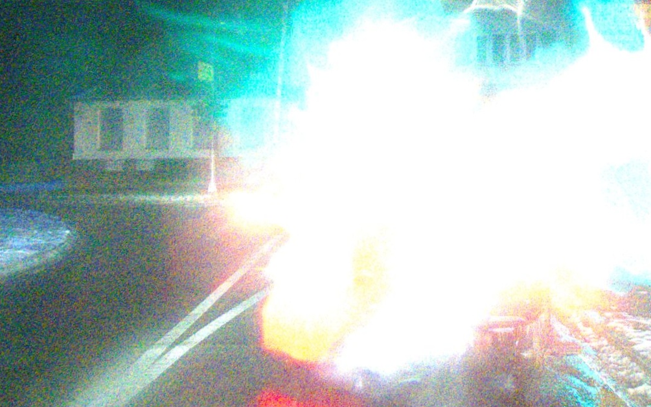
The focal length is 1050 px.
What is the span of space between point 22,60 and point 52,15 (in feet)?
11.9

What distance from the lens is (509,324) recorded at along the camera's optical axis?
7.15 metres

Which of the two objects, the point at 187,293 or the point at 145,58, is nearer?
the point at 187,293

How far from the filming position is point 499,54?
47.3m

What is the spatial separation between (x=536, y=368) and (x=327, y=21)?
4269cm

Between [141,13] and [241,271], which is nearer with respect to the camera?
[241,271]

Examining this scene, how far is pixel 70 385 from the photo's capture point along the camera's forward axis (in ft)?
24.2

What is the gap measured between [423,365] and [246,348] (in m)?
1.68

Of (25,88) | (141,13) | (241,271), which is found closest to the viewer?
(241,271)

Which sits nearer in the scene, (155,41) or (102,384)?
(102,384)

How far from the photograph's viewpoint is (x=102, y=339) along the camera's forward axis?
29.6ft

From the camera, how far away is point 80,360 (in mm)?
8068

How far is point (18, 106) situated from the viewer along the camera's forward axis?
206ft

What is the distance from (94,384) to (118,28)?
62597mm

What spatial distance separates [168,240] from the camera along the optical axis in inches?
1956

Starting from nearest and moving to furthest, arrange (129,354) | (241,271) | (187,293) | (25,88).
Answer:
1. (129,354)
2. (187,293)
3. (241,271)
4. (25,88)

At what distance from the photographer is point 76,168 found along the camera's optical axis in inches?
1947

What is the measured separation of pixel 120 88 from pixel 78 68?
13.9 meters

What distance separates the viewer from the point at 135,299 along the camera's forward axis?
11.4 m

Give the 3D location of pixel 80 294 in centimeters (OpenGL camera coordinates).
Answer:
(-264, -93, -1171)

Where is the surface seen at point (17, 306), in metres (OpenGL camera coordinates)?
(-3.15, -1.00, -11.21)

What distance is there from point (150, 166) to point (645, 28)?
1185 inches

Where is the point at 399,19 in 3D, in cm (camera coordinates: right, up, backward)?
(343, 815, -4817)
